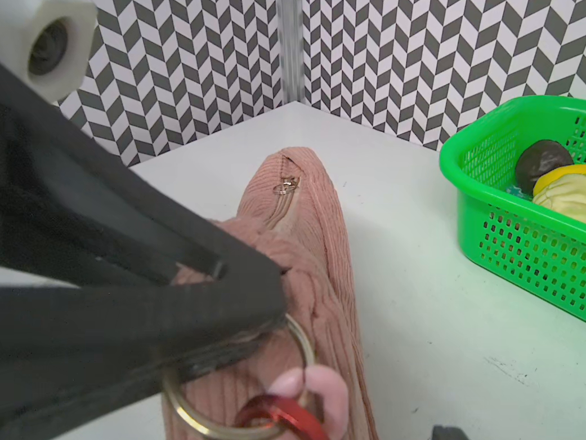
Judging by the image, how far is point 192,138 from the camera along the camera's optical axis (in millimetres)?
636

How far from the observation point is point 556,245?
28.5 cm

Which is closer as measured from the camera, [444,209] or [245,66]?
[444,209]

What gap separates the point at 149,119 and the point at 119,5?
0.463 ft

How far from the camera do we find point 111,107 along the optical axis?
1.735 ft

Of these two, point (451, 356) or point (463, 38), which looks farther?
point (463, 38)

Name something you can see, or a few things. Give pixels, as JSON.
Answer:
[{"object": "gold ring", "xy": [200, 420]}]

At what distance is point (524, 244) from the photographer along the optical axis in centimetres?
30.5

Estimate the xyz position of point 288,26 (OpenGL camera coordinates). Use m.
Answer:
(-0.005, 0.320, -0.677)

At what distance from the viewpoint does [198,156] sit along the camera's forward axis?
1.857ft

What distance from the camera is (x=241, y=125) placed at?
25.64 inches

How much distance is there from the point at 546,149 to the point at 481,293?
0.601ft

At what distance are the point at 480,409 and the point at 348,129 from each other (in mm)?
463

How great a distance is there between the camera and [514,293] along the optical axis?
33.3cm

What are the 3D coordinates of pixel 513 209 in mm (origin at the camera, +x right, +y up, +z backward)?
(173, 7, -291)

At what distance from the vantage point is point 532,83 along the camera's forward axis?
45.2 centimetres

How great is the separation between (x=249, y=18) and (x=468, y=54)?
13.66 inches

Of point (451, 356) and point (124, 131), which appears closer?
point (451, 356)
